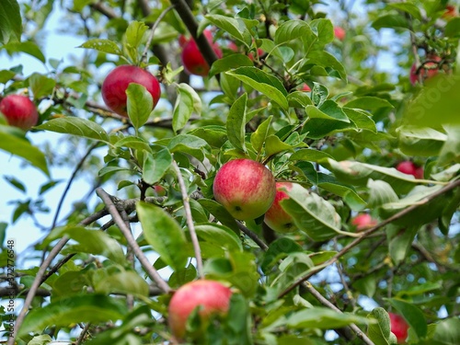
- max dimension of the green leaf @ (73, 312): 9 cm
- the apple @ (195, 299)/the small apple @ (245, 189) closer to camera: The apple
- the green leaf @ (73, 312) depth (from camera): 76 cm
- gripper opening for the small apple @ (245, 189): 7 cm
